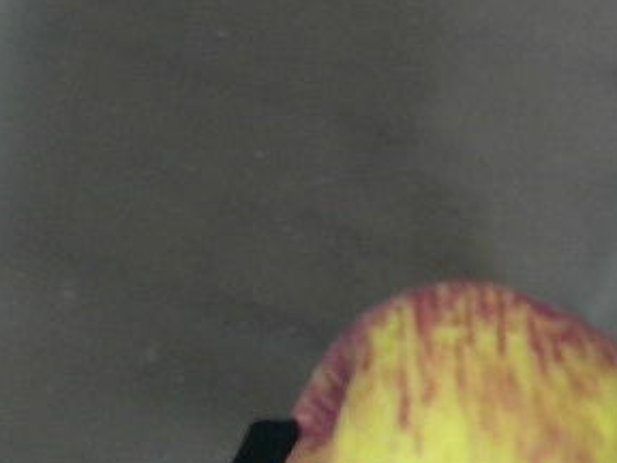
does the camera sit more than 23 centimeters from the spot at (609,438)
No
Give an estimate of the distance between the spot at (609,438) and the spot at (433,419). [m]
Somewhere around 0.019 meters.
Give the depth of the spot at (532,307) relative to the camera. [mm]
Somewhere near 123 millimeters.
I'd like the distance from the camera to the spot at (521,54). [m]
About 0.156 meters from the camera.
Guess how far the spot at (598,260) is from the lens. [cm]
I'd say 16.5 centimeters.
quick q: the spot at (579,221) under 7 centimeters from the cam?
No
